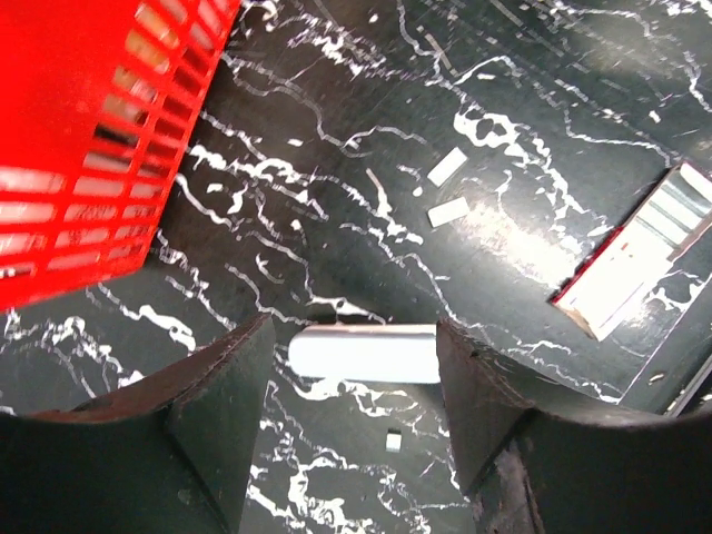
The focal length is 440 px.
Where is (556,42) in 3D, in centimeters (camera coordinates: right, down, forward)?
(13.5, -15.5, 29.1)

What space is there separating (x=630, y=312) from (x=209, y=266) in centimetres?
30.1

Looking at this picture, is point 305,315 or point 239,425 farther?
point 305,315

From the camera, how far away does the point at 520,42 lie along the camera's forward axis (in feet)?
0.964

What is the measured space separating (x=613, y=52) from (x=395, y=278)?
211mm

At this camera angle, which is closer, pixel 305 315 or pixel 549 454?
pixel 549 454

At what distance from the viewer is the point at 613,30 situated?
287mm

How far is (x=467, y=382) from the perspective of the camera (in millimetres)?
108

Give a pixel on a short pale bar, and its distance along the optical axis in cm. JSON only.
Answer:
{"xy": [362, 354], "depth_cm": 26.9}

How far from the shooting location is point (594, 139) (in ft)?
0.956

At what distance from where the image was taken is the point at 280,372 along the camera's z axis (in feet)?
1.060

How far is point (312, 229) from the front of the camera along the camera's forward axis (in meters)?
0.316

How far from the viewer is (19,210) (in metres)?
0.189

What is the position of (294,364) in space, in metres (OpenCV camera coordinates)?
(-0.042, 0.061, 0.285)

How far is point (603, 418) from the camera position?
0.065 meters

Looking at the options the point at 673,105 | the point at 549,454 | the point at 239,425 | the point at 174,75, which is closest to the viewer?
the point at 549,454

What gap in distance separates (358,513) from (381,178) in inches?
9.75

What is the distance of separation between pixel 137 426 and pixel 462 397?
0.079 metres
